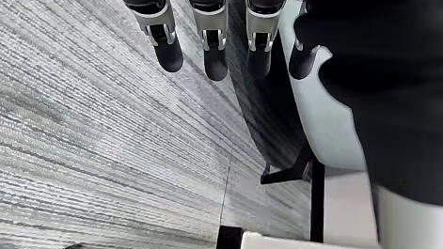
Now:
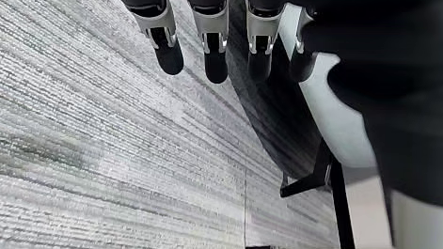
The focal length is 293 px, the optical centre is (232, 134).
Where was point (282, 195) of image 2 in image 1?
[262, 182]
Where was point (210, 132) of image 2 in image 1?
[202, 120]
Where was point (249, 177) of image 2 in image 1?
[233, 164]
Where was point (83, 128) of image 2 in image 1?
[85, 111]
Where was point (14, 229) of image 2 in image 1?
[21, 197]
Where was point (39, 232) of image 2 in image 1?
[41, 200]
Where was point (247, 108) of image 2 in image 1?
[241, 99]
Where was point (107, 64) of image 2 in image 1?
[113, 52]
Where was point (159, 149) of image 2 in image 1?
[152, 134]
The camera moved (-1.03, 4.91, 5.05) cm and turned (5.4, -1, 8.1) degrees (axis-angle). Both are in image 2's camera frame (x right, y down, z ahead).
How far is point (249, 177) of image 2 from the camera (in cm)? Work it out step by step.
In image 1: (233, 164)
Lens distortion: small
Without the rotation = (233, 164) rotated by (-5.4, 1, -8.1) degrees = (244, 191)
Parallax in y = 191 − 177 = 14 px
Pixels from centre = 191 − 134 = 57 px
Depth = (focal length × move down − pixels from centre × move ahead) / parallax = (293 × 4.91 − 57 × 5.05) / 14 = (1438.63 − 287.85) / 14 = 1150.78 / 14 = 82.2 cm
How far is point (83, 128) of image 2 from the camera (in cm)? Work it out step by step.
In image 1: (85, 111)
Lens distortion: small
Without the rotation = (85, 111) rotated by (-5.4, 1, -8.1) degrees = (91, 159)
Parallax in y = 159 − 128 = 31 px
Pixels from centre = 159 − 134 = 25 px
Depth = (focal length × move down − pixels from centre × move ahead) / parallax = (293 × 4.91 − 25 × 5.05) / 31 = (1438.63 − 126.25) / 31 = 1312.38 / 31 = 42.3 cm
